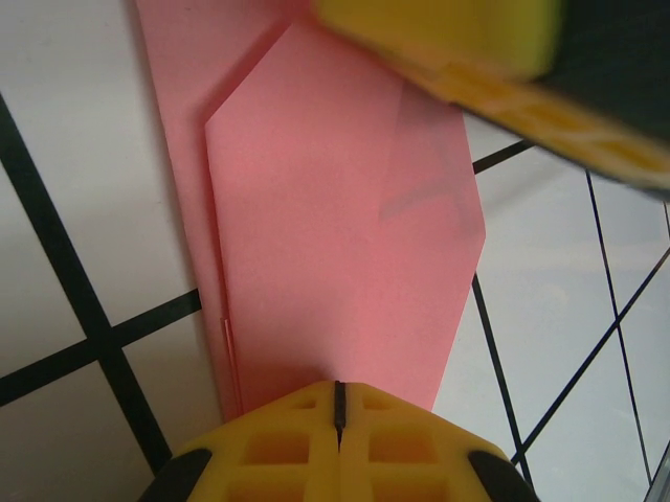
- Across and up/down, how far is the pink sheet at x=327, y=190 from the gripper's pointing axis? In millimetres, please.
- Left: 3 millimetres and up: 42 millimetres
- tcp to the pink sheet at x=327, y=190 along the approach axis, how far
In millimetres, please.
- 26 millimetres
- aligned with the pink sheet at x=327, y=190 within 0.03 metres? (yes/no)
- No
